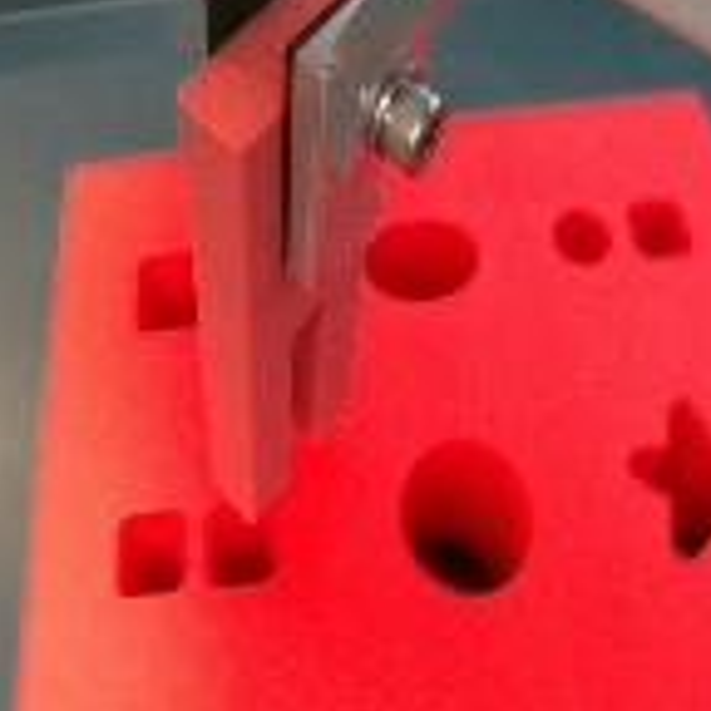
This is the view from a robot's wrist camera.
Q1. i need the depth for the point at (555, 614)
Answer in centimeters.
A1. 20.8cm

Q2. between the point at (664, 37) and the point at (17, 535) which is further from camera
A2. The point at (664, 37)

Q3. How far are the point at (575, 688) and the point at (348, 150) from each other in centimeters?
A3. 12.9cm

Q4. From the camera, how far is the point at (575, 688) in centimeters?
A4. 19.9cm

Q5. How far are the point at (229, 629) and the point at (555, 614) from each other in centimeters?
A5. 8.4cm

Q6. Range to the point at (229, 629) in centimeters?
A6. 20.0cm

Q7. The point at (664, 37) is how far from the point at (17, 535) in centimeters?
A7. 33.4cm

Q8. Tell which is farther away: the point at (348, 150) or the point at (353, 644).
A8. The point at (353, 644)

